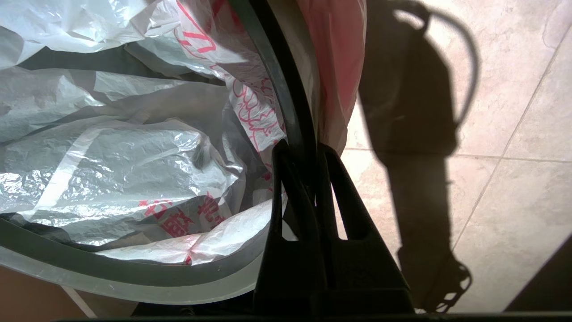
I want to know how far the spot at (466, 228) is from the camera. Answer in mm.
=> Roughly 524 millimetres
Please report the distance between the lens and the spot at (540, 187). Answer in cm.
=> Roughly 45.3 centimetres
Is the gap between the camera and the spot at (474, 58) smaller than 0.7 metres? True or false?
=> True
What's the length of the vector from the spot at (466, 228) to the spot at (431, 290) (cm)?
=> Roughly 20.4 centimetres
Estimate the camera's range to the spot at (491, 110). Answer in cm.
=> Roughly 39.1 centimetres
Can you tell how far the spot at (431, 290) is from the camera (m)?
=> Roughly 0.642 metres
